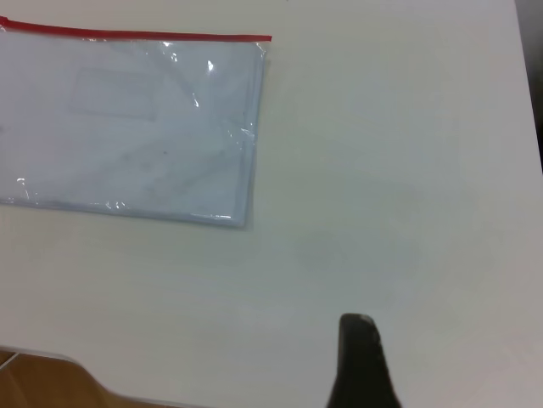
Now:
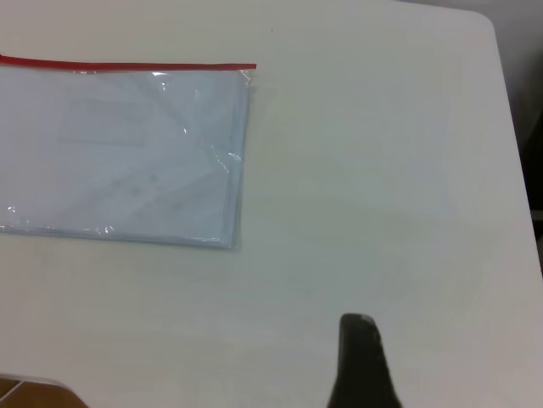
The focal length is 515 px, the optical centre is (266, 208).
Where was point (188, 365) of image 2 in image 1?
[198, 344]
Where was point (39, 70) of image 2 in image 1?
[47, 37]
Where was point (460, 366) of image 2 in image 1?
[471, 354]
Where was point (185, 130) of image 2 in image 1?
[197, 104]
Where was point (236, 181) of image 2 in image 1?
[248, 158]
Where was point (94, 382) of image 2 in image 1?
[103, 359]
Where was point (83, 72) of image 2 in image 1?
[92, 40]
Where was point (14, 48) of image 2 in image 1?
[22, 12]
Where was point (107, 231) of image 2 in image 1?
[118, 206]
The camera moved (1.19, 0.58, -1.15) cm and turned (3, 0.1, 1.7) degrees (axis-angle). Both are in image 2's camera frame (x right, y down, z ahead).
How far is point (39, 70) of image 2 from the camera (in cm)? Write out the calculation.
In image 1: (47, 37)
Lens distortion: small
Without the rotation = (47, 37) rotated by (-3, -0.1, -1.7) degrees = (45, 73)
Shift in x = 45 - 39 = 6 px, too small to triangulate
Estimated depth ≈ 61.8 cm
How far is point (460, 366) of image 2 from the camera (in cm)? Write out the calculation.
In image 1: (471, 354)
Lens distortion: small
Without the rotation = (471, 354) rotated by (-3, -0.1, -1.7) degrees = (478, 377)
Shift in x = 478 - 460 = 18 px
Pixels from centre = 478 - 266 = 212 px
Depth = (focal length × move right - pixels from centre × move ahead) / shift = (515 × 1.19 - 212 × (-1.15)) / 18 = (612.85 - (-243.8)) / 18 = 856.65 / 18 = 47.6 cm
